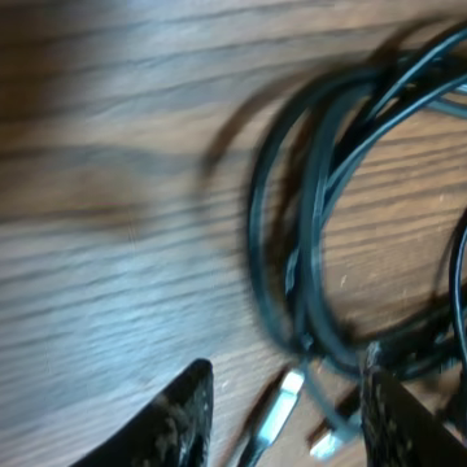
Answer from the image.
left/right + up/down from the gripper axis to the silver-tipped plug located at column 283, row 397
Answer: Left 0.4 cm, down 5.6 cm.
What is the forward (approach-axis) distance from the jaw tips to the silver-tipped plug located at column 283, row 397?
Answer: 4.8 cm.
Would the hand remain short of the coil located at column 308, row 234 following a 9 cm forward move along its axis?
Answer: No.
